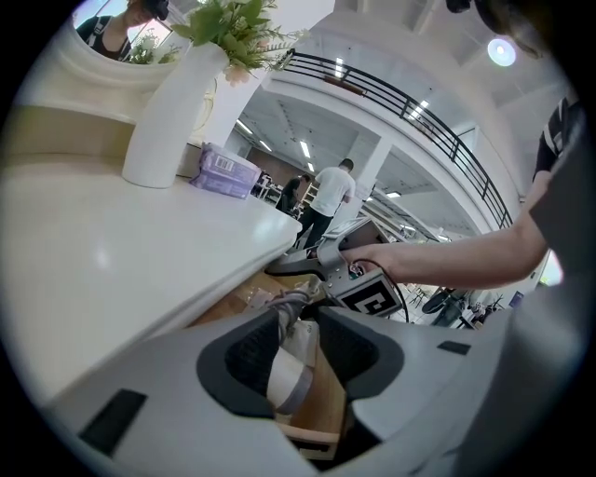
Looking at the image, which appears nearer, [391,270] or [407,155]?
[391,270]

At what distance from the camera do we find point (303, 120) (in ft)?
9.226

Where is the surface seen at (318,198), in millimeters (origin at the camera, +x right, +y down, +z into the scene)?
(272, -467, 1778)

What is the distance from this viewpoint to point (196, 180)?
249 mm

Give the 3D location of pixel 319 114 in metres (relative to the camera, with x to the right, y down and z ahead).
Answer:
(0.409, -2.159, 2.041)

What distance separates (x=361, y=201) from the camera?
1.976 metres

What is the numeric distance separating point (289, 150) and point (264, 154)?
93.9 cm

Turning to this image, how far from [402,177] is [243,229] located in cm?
388.9

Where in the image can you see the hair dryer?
(296,359)

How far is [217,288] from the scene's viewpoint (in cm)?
9.6

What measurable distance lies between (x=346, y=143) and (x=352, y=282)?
3.641 meters

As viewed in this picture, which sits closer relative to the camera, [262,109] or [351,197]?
[351,197]

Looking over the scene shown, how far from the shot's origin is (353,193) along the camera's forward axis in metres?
1.695

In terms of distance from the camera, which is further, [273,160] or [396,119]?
[273,160]

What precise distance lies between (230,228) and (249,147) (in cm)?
563.8

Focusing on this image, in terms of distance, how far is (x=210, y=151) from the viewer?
0.233 m

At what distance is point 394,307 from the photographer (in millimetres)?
120

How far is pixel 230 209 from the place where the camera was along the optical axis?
245 mm
